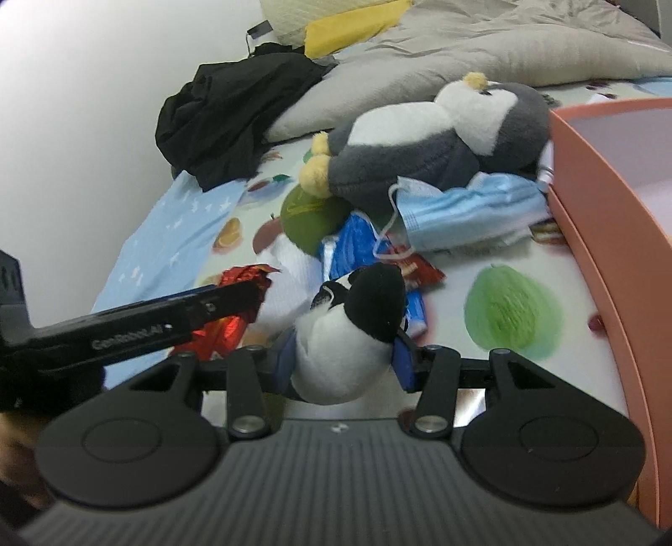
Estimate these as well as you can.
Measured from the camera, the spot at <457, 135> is 31.7 cm away.
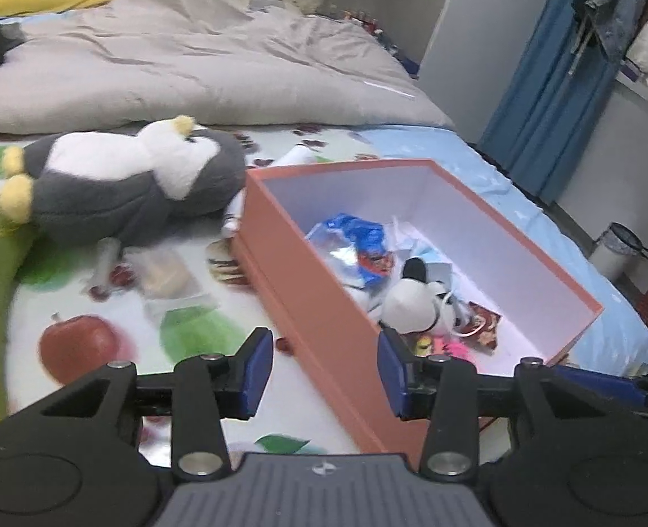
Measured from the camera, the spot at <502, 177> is 99.5 cm away.
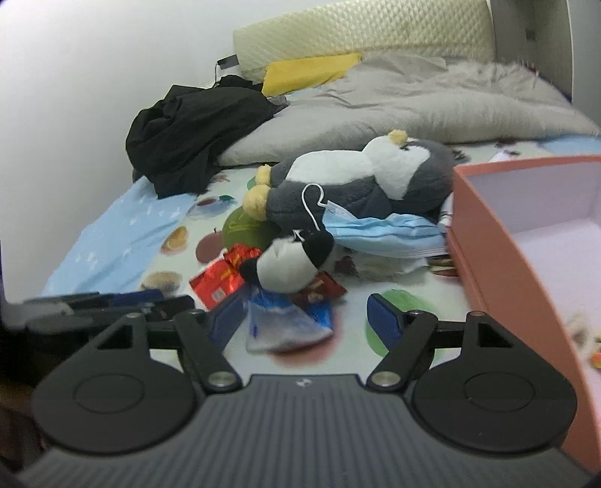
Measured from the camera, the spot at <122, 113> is 120.0 cm away.
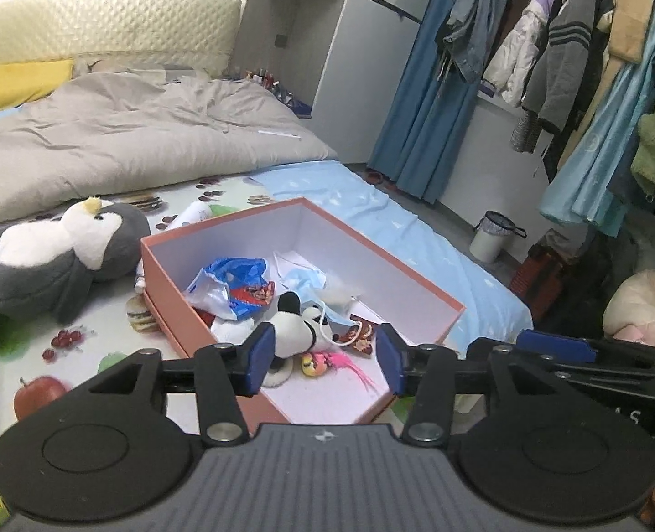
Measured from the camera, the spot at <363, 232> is 80.6 cm away.
